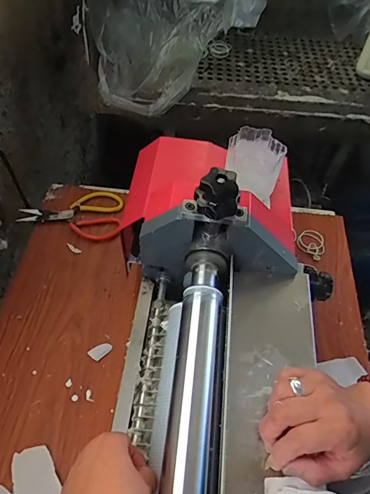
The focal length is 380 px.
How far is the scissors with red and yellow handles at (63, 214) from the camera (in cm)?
74.1
